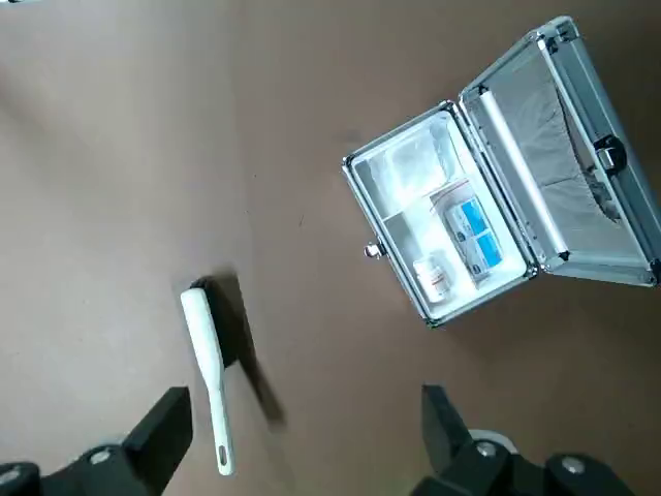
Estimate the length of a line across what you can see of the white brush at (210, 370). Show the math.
True size ~ 27.8 cm
Edge pixels: (192, 288), (233, 472)
Size in pixels = sqrt((233 - 192)**2 + (472 - 288)**2) = 189 px
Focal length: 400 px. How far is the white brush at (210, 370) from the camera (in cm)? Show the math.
Depth = focal length * true size / size in pixels = 400 * 27.8 / 189 = 58.8 cm
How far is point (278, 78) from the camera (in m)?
0.60
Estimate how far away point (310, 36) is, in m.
0.60
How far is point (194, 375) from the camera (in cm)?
65.9
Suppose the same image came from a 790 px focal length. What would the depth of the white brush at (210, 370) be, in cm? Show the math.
Depth = focal length * true size / size in pixels = 790 * 27.8 / 189 = 116.2 cm
